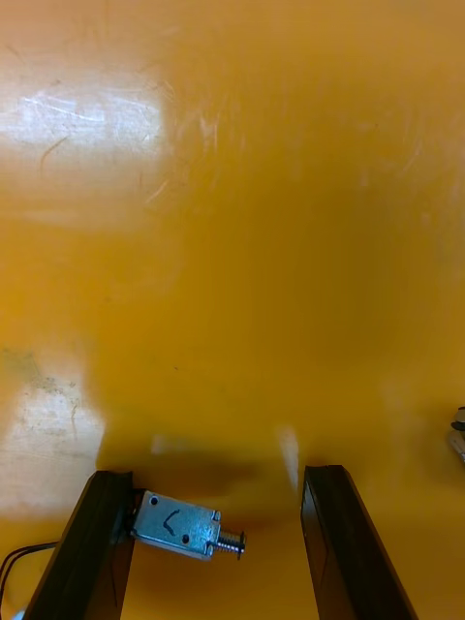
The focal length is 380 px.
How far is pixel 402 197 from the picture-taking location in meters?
0.078

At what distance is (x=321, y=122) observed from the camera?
7.3cm

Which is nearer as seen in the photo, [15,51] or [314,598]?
[15,51]

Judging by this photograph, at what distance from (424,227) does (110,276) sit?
0.222ft

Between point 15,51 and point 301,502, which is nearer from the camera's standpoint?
point 15,51

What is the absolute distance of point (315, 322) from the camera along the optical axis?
0.086m

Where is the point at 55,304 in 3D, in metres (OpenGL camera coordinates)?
(-0.037, -0.001, -0.084)

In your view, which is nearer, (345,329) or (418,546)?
(345,329)

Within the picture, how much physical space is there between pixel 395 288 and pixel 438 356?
21 mm

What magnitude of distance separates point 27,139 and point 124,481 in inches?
3.16

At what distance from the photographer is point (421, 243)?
0.267 ft

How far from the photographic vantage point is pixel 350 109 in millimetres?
73

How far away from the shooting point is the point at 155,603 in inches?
4.49

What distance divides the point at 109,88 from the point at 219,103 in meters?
0.021

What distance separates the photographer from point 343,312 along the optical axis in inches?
3.38

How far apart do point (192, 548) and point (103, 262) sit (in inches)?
2.79

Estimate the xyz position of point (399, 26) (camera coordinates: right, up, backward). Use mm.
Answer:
(32, 50, -69)

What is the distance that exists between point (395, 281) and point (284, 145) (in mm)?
38

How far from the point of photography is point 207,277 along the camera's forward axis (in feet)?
0.271

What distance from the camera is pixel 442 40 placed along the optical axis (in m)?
0.070

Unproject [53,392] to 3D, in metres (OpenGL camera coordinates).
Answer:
(-0.041, -0.022, -0.091)
